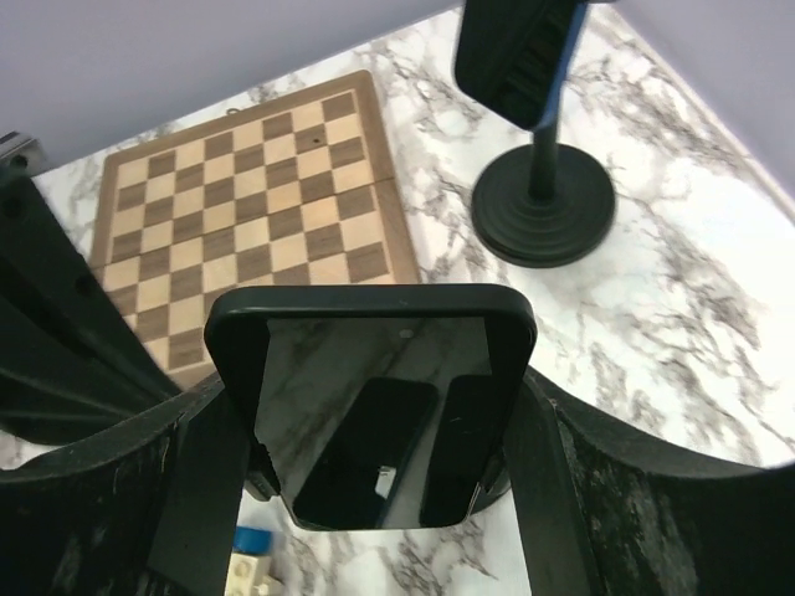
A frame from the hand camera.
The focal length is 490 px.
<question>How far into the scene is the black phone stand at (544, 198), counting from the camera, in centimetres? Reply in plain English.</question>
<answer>The black phone stand at (544, 198) sits 37.2cm from the camera.</answer>
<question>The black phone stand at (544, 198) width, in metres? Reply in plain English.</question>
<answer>The estimated width of the black phone stand at (544, 198) is 0.111m.</answer>
